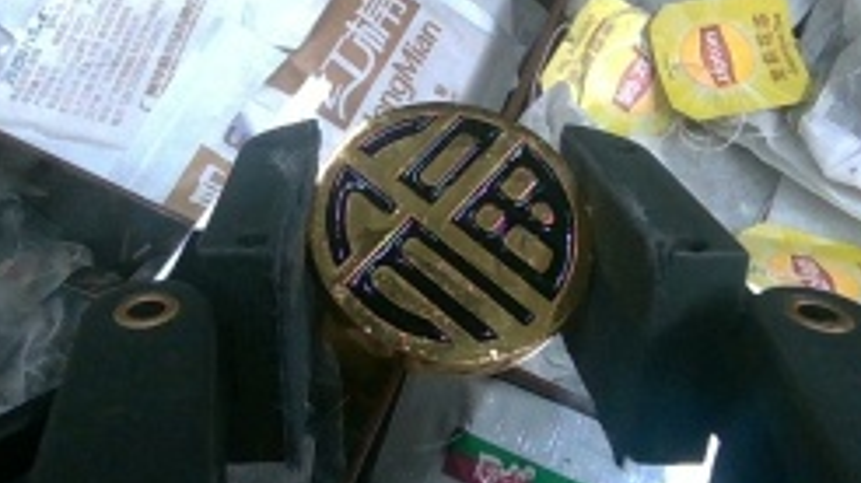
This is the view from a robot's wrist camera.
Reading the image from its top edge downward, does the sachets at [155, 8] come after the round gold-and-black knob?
No.
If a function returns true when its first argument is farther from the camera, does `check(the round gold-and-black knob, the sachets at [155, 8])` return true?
No.
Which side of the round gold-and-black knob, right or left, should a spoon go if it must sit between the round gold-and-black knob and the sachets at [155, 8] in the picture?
Left.
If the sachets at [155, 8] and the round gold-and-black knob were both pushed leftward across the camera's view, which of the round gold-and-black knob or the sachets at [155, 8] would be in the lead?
The sachets.
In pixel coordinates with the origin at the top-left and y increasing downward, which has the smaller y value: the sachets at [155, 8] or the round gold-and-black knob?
The sachets.
